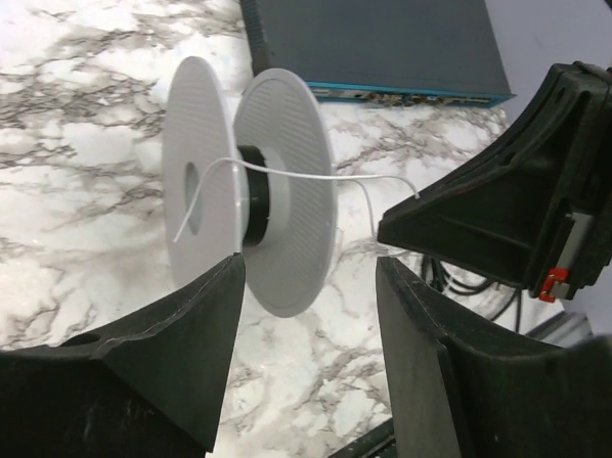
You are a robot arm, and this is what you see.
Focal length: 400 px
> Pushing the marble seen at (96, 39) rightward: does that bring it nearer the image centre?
yes
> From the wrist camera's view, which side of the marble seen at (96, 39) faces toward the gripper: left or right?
right
